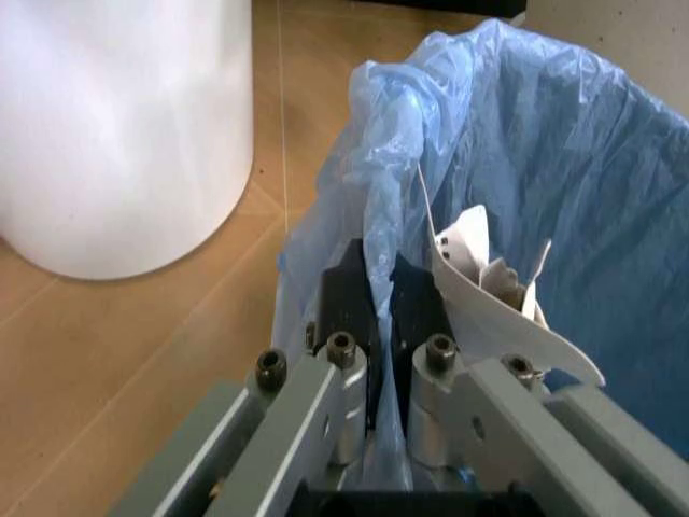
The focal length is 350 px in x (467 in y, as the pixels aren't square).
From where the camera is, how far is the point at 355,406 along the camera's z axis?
0.09 m

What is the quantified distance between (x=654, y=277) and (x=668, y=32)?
12.09 inches

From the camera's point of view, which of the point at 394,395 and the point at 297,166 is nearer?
the point at 394,395

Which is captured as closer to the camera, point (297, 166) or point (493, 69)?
point (493, 69)

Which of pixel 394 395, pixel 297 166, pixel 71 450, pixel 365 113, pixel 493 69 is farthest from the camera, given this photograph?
pixel 297 166

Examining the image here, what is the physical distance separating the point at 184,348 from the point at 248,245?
13.1cm

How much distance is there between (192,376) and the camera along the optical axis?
0.40 m

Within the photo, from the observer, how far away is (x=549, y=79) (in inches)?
6.53

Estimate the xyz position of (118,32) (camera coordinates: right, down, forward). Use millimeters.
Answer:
(-167, -129, 260)

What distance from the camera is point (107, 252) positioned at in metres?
0.40

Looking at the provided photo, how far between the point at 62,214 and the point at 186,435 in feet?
1.24

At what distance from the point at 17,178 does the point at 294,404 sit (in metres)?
0.38

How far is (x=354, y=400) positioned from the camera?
0.09 m

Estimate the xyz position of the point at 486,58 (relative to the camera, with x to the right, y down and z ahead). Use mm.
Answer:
(65, -68, 155)

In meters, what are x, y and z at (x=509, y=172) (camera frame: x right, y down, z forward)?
(0.093, -0.037, 0.193)

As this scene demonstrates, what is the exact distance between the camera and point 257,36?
687 mm

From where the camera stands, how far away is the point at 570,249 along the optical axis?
0.21 metres

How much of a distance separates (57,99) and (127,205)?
0.353ft

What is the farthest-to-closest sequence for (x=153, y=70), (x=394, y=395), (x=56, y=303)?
(x=56, y=303), (x=153, y=70), (x=394, y=395)

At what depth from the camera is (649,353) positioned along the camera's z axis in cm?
20.1

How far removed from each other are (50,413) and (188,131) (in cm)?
26.5

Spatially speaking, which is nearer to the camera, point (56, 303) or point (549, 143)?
point (549, 143)

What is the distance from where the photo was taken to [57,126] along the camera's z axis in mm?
285
